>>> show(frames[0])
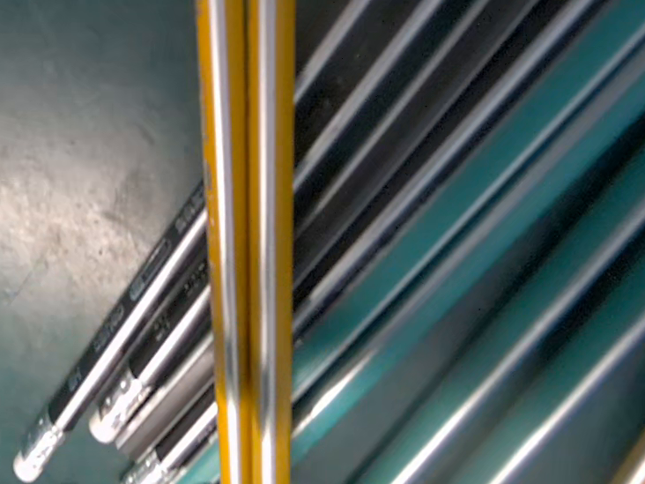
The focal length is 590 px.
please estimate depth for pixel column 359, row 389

127 mm

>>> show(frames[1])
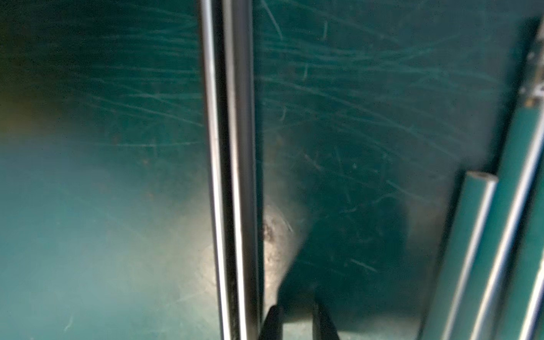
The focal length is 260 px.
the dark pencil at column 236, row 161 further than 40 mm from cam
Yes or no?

yes

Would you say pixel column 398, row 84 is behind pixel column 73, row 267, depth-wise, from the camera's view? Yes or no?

no

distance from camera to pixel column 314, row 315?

89 mm

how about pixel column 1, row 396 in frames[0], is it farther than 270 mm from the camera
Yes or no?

no

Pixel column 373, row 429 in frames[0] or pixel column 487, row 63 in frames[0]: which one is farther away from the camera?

pixel column 373, row 429 in frames[0]

